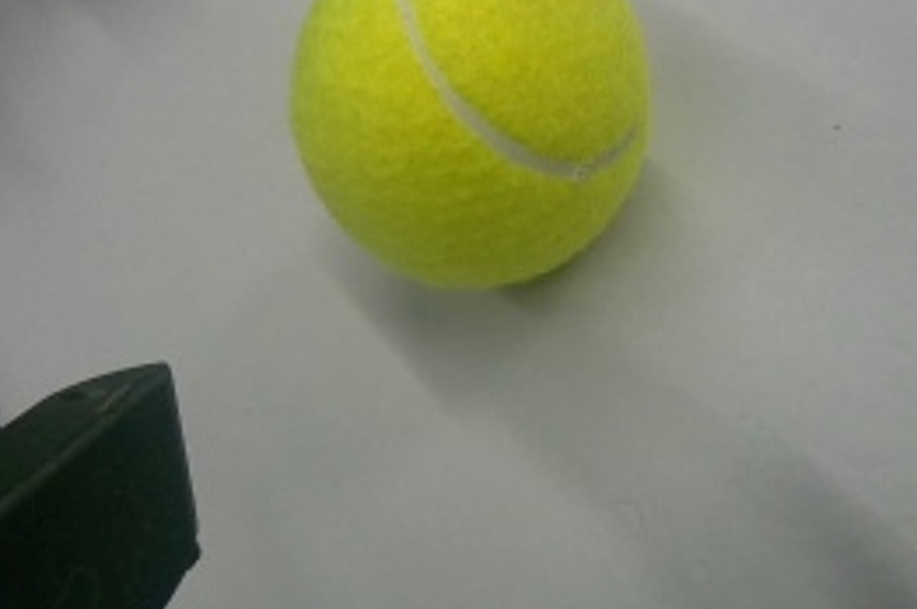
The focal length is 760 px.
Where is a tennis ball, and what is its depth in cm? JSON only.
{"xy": [467, 82], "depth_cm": 11.4}
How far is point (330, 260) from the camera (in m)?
0.18
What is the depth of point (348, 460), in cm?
16.3
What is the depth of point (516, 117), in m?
0.12
